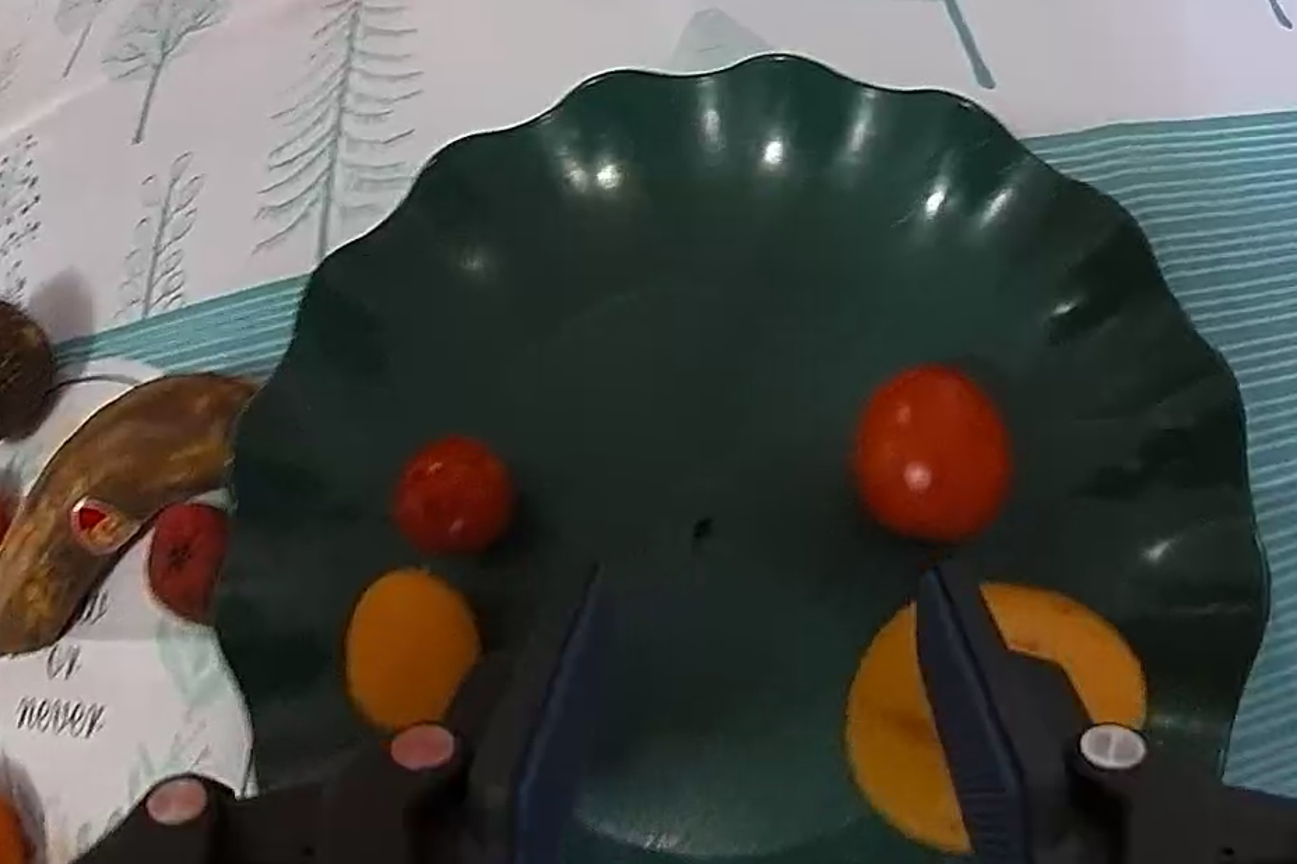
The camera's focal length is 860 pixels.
If a curtain were drawn across the photo starting from the left edge, would the tomato at x=927, y=443 be hidden before the centre is?
Answer: no
Which way should the camera pan to bring the tomato at x=927, y=443 to the centre of the view, left or right?
Answer: right
